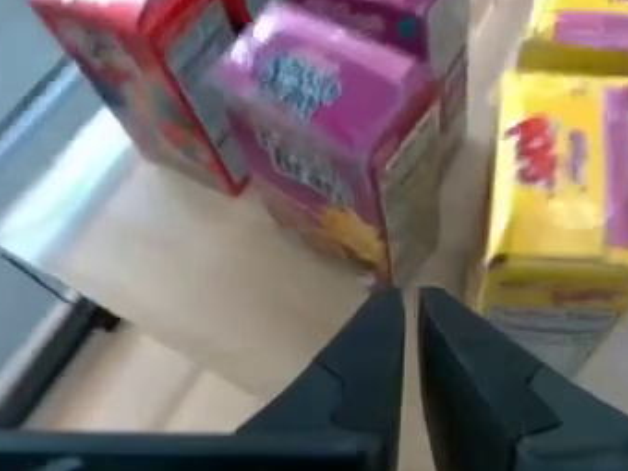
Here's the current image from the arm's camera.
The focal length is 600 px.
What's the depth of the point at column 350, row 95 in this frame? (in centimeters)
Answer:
19.0 cm
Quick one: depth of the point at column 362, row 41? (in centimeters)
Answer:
20.1 cm
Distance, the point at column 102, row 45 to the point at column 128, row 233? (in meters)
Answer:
0.115 m
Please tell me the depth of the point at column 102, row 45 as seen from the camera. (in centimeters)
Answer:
26.2 cm
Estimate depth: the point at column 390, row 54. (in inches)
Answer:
7.7 in
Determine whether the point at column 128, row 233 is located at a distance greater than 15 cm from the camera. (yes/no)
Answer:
Yes
